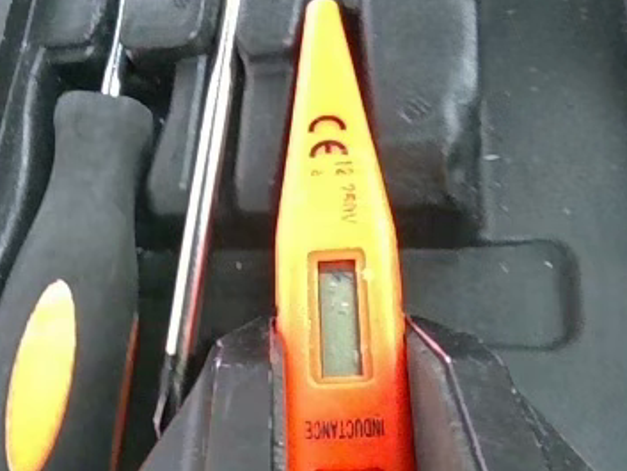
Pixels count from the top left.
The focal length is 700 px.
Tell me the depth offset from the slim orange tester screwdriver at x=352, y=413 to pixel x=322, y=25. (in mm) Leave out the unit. 38
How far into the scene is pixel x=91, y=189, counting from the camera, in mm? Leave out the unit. 122
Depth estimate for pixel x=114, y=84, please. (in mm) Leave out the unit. 135
